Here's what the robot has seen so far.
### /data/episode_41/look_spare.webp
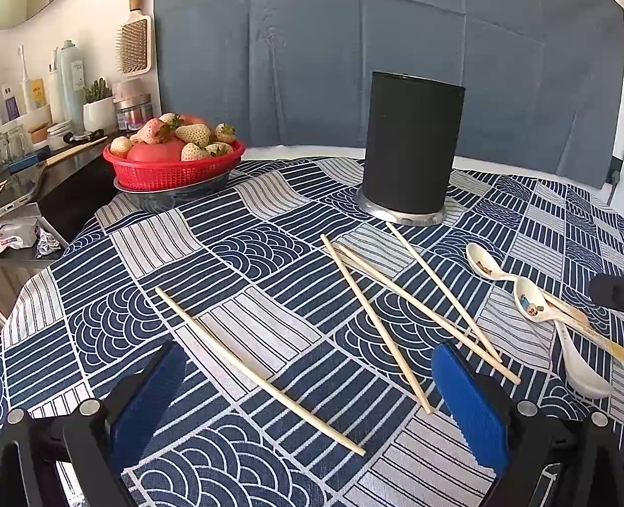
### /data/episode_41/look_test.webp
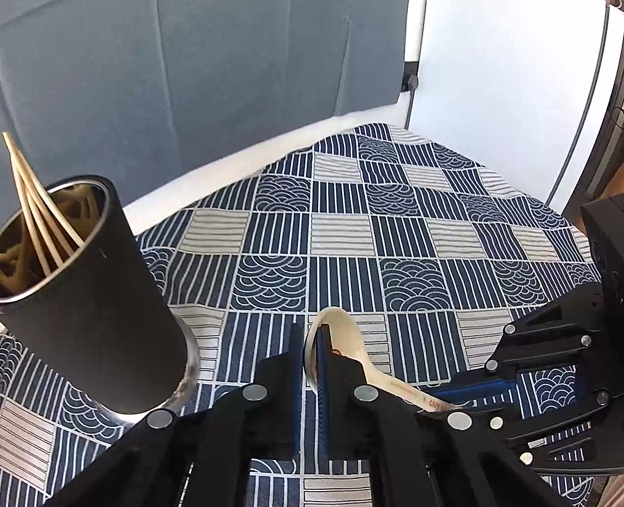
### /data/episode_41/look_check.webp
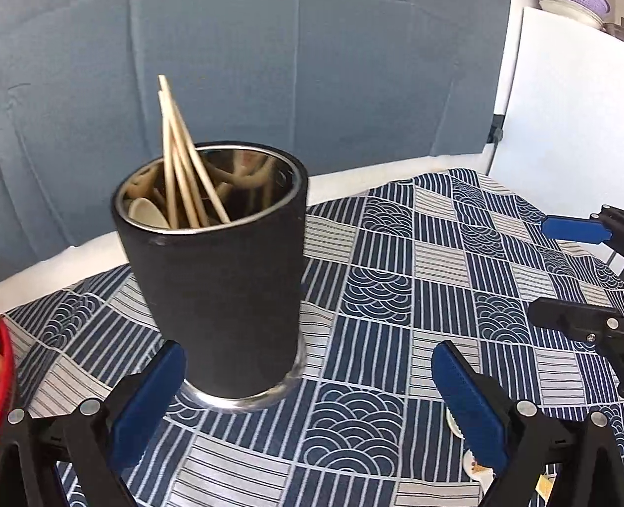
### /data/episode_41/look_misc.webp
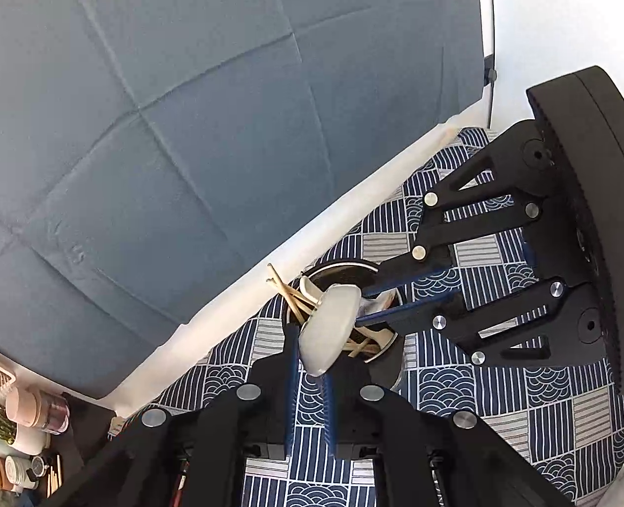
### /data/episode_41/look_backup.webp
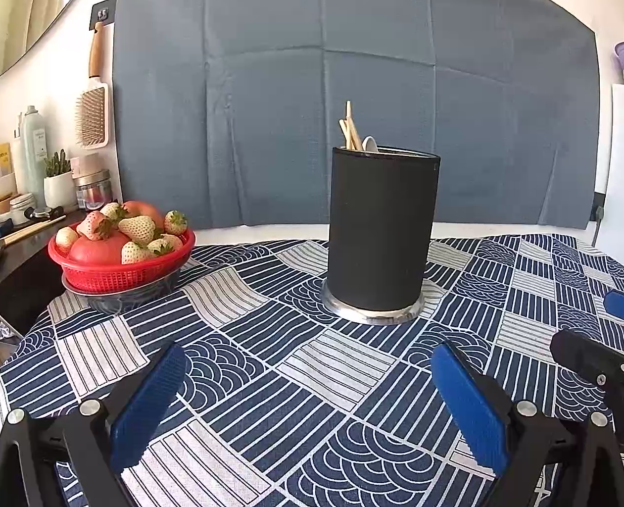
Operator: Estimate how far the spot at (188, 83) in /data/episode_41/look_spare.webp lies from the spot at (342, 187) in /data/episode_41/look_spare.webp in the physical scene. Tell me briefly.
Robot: Roughly 14.4 inches in a straight line.
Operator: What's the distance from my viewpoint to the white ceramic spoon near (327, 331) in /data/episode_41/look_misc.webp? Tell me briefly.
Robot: Estimated at 4.3 inches.
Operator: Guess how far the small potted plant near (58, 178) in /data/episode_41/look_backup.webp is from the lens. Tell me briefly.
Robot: Estimated at 15.5 inches.
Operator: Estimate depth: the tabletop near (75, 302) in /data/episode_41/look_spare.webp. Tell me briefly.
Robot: Roughly 8.0 inches.
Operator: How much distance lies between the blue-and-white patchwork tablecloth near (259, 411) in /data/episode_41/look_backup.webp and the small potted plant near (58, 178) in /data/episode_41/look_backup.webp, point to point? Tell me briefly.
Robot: Straight line: 20.6 inches.
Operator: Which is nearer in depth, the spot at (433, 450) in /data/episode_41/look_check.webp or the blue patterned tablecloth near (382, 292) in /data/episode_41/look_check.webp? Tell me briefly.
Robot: It looks like the spot at (433, 450) in /data/episode_41/look_check.webp is nearer.
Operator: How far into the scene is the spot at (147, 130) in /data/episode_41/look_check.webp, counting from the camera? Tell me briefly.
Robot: About 12.0 inches.
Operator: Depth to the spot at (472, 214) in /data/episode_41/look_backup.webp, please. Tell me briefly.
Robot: The spot at (472, 214) in /data/episode_41/look_backup.webp sits about 22.7 inches away.
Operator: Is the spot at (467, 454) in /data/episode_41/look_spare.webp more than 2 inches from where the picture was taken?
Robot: yep
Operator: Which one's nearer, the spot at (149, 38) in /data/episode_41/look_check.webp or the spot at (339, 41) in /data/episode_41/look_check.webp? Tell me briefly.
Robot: Closer: the spot at (149, 38) in /data/episode_41/look_check.webp
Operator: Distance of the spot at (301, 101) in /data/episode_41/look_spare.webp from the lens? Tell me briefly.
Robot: 20.1 inches from the camera.
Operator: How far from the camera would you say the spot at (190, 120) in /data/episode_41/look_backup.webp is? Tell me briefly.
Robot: Somewhere near 17.9 inches.
